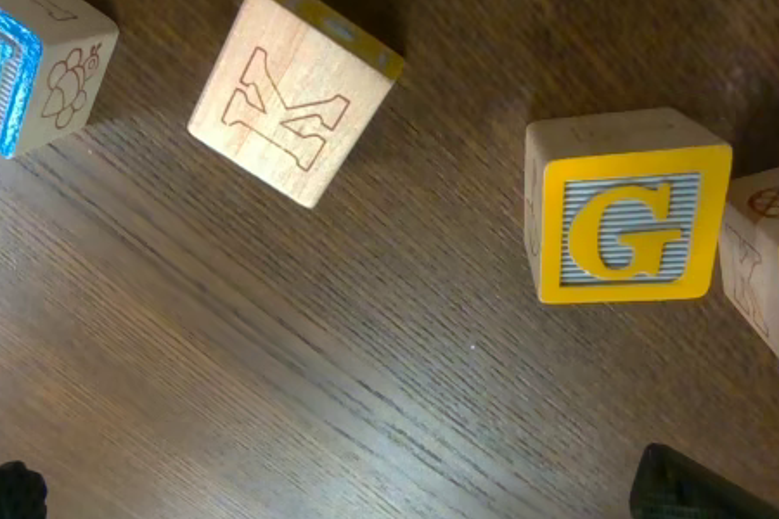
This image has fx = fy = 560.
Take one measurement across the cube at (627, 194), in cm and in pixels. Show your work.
Real span ≈ 3.9 cm
Endpoints: (625, 114), (631, 300)
Span in the image = √((631 − 625)² + (300 − 114)²) = 186 px
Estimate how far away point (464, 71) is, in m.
0.124
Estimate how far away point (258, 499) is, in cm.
20.8
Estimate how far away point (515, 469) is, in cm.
17.7
